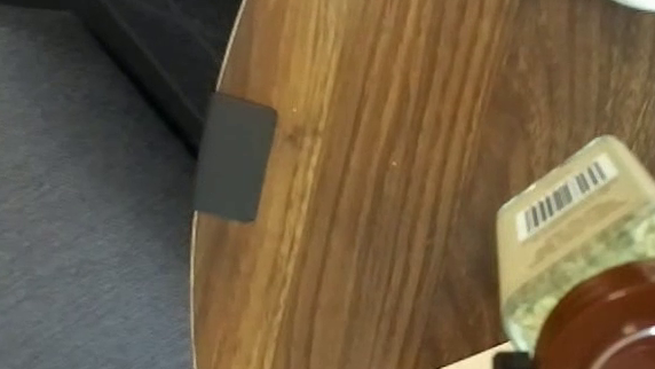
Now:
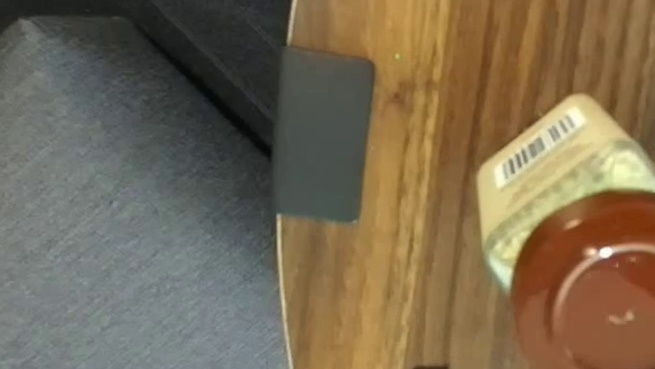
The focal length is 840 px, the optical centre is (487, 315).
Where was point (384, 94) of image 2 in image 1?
[282, 134]
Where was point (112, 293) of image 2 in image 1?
[31, 269]
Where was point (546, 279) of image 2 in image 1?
moved
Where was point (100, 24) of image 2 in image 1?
[50, 18]
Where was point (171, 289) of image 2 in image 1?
[89, 271]
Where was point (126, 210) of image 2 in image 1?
[55, 193]
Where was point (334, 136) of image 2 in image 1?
[243, 160]
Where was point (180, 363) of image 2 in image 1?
[88, 342]
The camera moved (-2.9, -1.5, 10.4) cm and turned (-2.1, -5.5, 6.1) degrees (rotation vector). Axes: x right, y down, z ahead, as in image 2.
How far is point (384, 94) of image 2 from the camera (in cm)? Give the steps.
Same point in image 1: (282, 134)
Lens distortion: small
Without the rotation = (282, 134) rotated by (2.1, 5.5, -6.1) degrees = (345, 124)
Disparity in x = 345 − 384 = -39 px
Pixels from centre = 345 − 487 = -142 px
Depth = (focal length × move right − pixels from centre × move ahead) / disparity = (840 × (-2.9) − (-142) × 10.4) / (-39) = (-2436 − (-1476.8)) / (-39) = -959.2 / (-39) = 24.6 cm
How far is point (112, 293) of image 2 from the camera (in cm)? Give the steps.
Same point in image 1: (31, 269)
Lens distortion: small
Without the rotation = (31, 269) rotated by (2.1, 5.5, -6.1) degrees = (126, 283)
Disparity in x = 126 − 112 = 14 px
Pixels from centre = 126 − 487 = -361 px
Depth = (focal length × move right − pixels from centre × move ahead) / disparity = (840 × (-2.9) − (-361) × 10.4) / 14 = (-2436 − (-3754.4)) / 14 = 1318.4 / 14 = 94.2 cm
